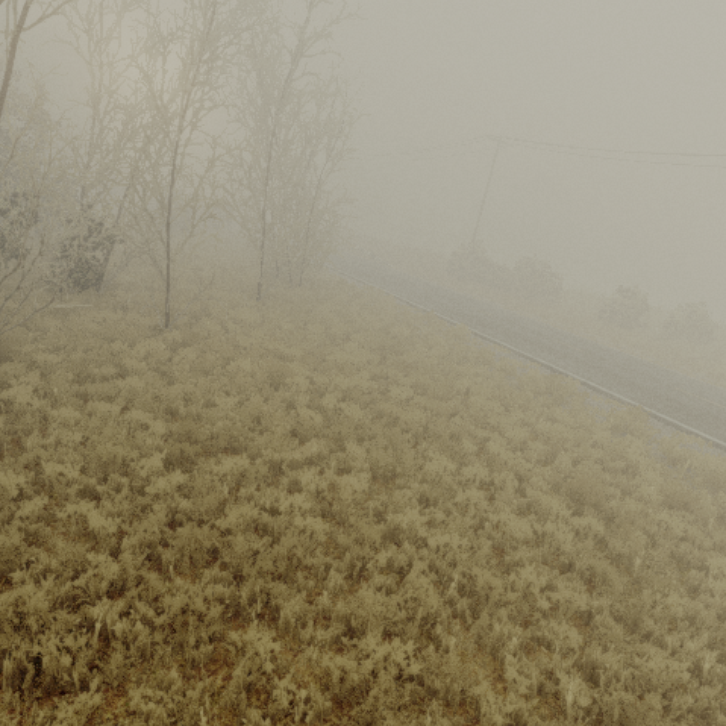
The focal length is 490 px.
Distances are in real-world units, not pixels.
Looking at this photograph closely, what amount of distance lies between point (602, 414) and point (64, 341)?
14.9m

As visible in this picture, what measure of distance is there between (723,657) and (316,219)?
21.4m

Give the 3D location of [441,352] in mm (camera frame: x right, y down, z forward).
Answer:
(2809, -406, 17165)

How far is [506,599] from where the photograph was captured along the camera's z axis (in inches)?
247

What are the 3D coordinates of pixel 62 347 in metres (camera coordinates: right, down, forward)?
(-7.56, -0.41, 12.34)

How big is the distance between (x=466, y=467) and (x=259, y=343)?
24.8 ft

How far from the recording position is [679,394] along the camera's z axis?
17.3 m

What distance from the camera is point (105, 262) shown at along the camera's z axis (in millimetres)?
16621

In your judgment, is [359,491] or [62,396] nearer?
[359,491]

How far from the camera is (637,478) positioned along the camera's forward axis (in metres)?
10.4

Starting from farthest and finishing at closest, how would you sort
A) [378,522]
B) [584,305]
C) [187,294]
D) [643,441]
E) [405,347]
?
[584,305]
[187,294]
[405,347]
[643,441]
[378,522]

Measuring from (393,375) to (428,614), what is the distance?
8680 mm

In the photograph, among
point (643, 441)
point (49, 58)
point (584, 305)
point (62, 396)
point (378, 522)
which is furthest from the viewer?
point (49, 58)

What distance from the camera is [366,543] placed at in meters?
6.95

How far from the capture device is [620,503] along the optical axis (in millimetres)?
9056

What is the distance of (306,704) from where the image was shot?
501cm

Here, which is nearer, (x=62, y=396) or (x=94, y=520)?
(x=94, y=520)

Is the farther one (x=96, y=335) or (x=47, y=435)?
(x=96, y=335)

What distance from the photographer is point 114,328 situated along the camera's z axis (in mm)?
13132

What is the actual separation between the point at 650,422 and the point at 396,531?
1090cm

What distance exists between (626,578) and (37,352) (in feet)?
40.3

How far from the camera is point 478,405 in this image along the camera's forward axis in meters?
12.2
